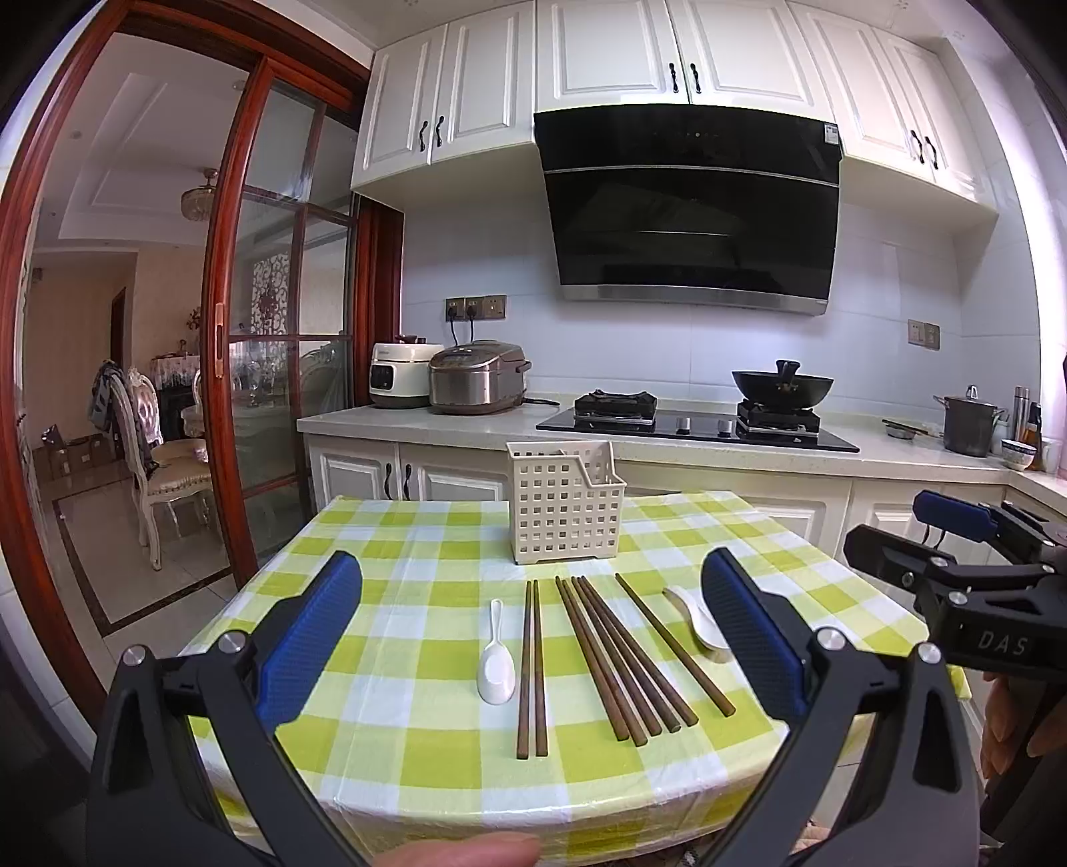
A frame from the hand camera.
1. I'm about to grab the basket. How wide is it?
5.9 inches.
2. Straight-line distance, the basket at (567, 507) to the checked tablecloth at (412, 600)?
8.7 inches.
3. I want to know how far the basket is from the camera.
20.2 inches.
